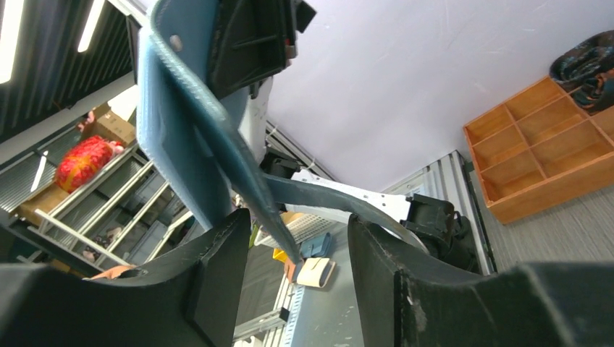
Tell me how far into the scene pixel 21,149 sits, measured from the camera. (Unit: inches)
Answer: 132.8 in.
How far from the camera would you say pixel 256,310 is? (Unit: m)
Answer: 0.968 m.
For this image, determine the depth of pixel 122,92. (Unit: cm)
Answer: 424.6 cm.
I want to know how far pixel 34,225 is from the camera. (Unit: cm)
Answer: 314.9 cm.
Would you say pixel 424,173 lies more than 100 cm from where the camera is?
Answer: No.
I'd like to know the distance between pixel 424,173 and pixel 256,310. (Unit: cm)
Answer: 64.5 cm.
